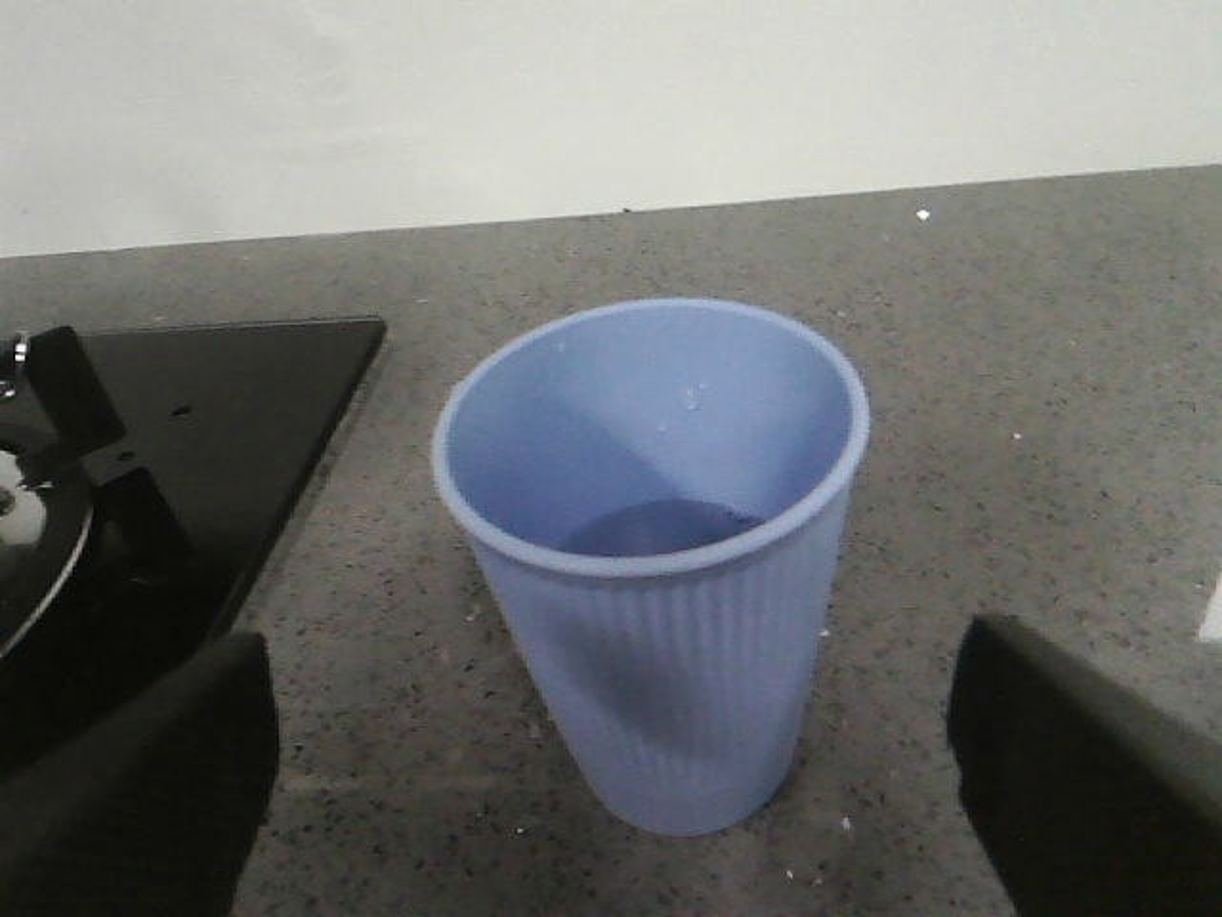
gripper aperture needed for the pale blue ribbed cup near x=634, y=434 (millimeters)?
roughly 72 mm
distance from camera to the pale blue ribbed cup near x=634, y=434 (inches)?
Depth: 8.8 in.
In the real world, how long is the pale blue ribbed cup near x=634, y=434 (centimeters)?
It measures roughly 10.6 cm.
